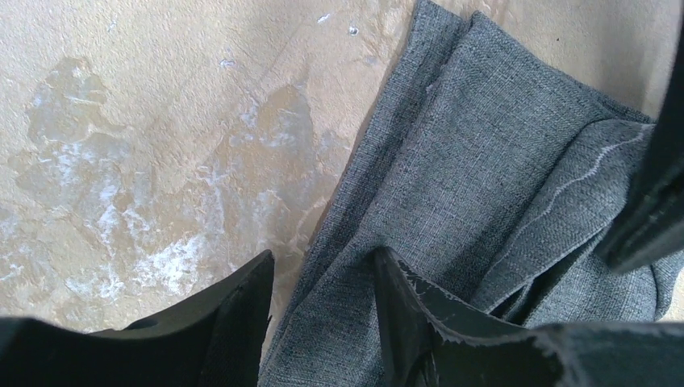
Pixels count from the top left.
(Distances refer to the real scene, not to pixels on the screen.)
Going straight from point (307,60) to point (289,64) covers 8 mm.
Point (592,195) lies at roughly 135 mm from the camera.
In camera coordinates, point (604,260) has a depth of 149 mm.
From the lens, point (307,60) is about 145 mm away.
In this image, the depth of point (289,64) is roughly 144 mm.
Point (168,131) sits 141 mm from the camera.
